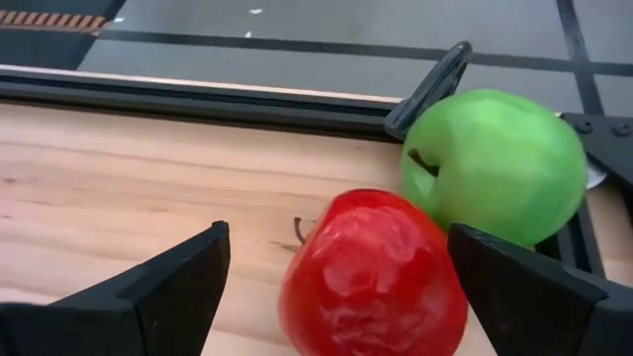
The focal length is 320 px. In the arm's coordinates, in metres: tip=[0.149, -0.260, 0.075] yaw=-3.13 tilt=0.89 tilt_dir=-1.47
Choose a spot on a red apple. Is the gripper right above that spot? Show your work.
Red apple: pixel (371, 272)
Spot straight below the gripper: (345, 236)
Gap right in the image ≈ 0.008 m
Gap up in the image ≈ -0.012 m
Image right, in the arm's axes = (cos(yaw), sin(yaw)) = (cos(-3.13), sin(-3.13)) = (-1.000, -0.012)
Image up, in the arm's axes = (-sin(yaw), cos(yaw)) = (0.012, -1.000)
Move = gap right * image right + gap up * image up = 0.008 * (-1.000, -0.012) + (-0.012) * (0.012, -1.000) = (-0.008, 0.012) m
Goal = tip + move = (0.149, -0.260) + (-0.008, 0.012) = (0.141, -0.248) m
Length of the move = sqrt((-0.008)^2 + 0.012^2) = 0.014 m
Lined up (within 0.02 m)? 0.014 < 0.02, so yes
